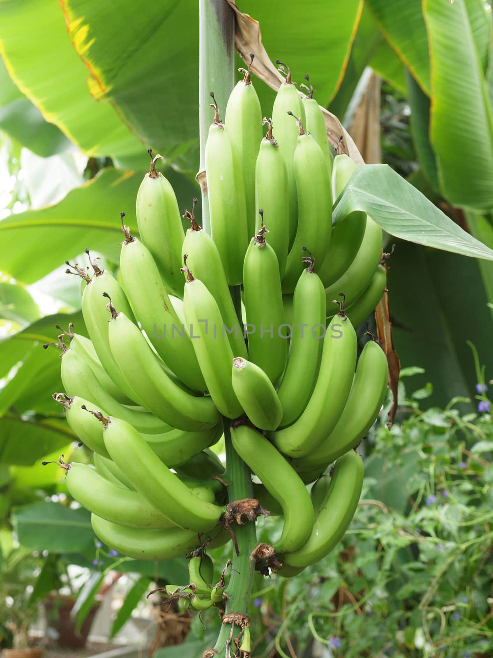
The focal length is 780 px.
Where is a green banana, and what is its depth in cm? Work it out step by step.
Position in the image: (226, 199)
Endpoints: (212, 93), (235, 284)
Size in pixels = sqrt((235 - 212)^2 + (284 - 93)^2) = 192 px
True size ≈ 17.3 cm
Distance from the camera = focal length * true size / size in pixels = 780 * 17.3 / 192 = 70.3 cm
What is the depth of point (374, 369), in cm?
72.5
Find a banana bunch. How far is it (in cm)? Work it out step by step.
Position in the image: (231, 348)
Endpoints: (172, 594), (286, 68)
Size in pixels = sqrt((286 - 172)^2 + (594 - 68)^2) = 538 px
True size ≈ 48.0 cm
Distance from the camera = focal length * true size / size in pixels = 780 * 48.0 / 538 = 69.6 cm
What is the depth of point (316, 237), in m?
0.707
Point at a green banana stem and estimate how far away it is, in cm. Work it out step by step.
Position in the image: (240, 533)
Endpoints: (222, 656), (238, 286)
Size in pixels = sqrt((238 - 222)^2 + (656 - 286)^2) = 370 px
True size ≈ 31.8 cm
Distance from the camera = focal length * true size / size in pixels = 780 * 31.8 / 370 = 67.0 cm
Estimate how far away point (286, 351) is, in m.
0.696
